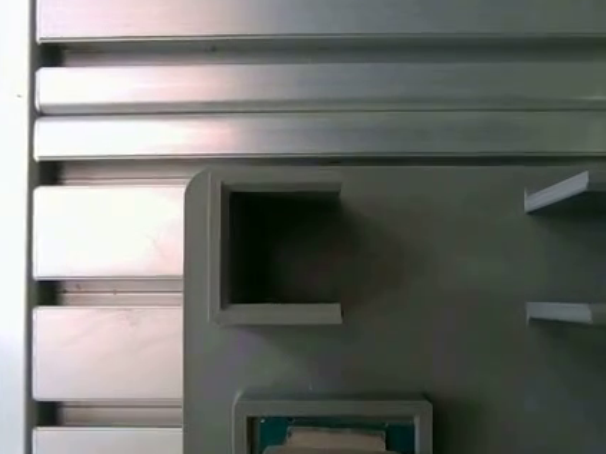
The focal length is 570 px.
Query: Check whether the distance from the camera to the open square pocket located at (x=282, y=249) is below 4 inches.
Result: no
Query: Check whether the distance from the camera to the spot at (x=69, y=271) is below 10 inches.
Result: yes
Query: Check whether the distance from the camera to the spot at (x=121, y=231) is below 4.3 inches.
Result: no
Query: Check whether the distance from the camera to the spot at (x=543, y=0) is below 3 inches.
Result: no
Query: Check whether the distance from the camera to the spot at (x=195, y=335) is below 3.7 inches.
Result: no
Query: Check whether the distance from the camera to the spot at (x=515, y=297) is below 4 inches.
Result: no
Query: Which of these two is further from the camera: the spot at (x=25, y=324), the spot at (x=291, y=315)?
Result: spot at (x=25, y=324)
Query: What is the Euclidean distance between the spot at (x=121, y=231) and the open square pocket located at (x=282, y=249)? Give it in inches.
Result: 2.1
